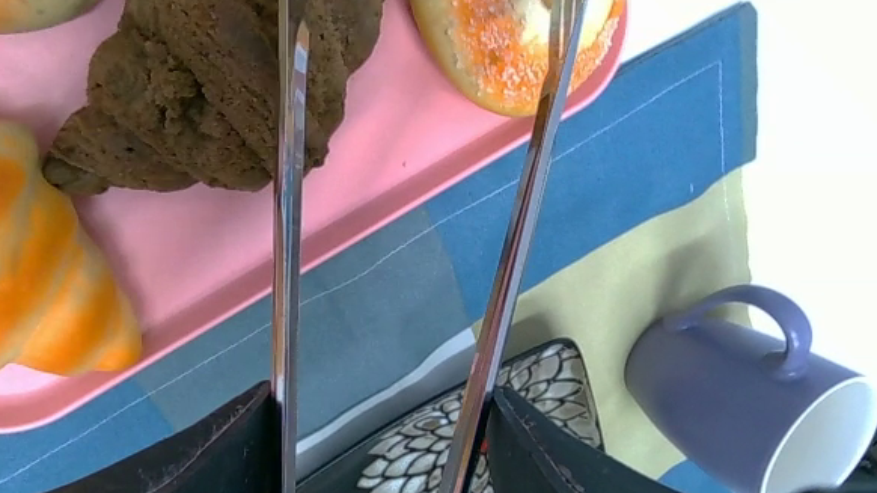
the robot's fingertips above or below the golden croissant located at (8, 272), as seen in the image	below
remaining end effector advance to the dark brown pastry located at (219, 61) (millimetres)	79
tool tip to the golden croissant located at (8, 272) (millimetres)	108
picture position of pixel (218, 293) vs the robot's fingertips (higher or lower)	higher
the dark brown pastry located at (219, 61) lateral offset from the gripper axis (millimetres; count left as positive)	48
